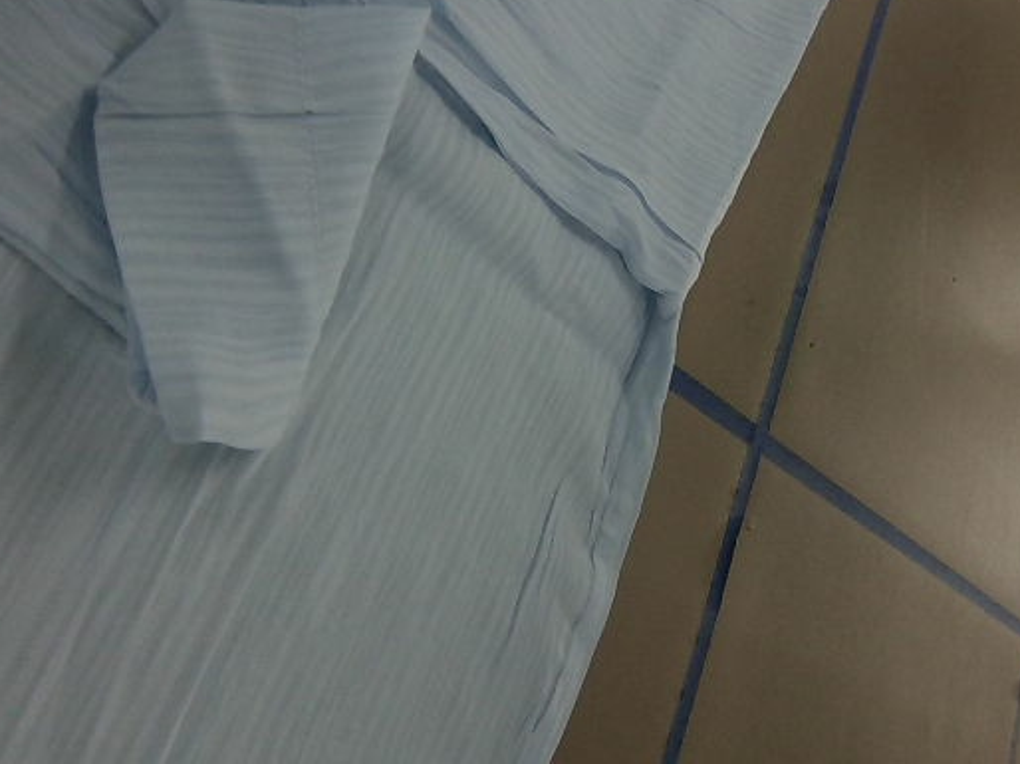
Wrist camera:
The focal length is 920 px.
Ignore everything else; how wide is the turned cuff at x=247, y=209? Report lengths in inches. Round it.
3
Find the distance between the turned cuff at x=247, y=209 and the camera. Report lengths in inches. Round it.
9
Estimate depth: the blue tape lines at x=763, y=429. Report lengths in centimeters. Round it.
42
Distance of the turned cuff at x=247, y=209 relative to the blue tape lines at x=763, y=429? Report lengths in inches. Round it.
10
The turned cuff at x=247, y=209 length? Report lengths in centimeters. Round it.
10
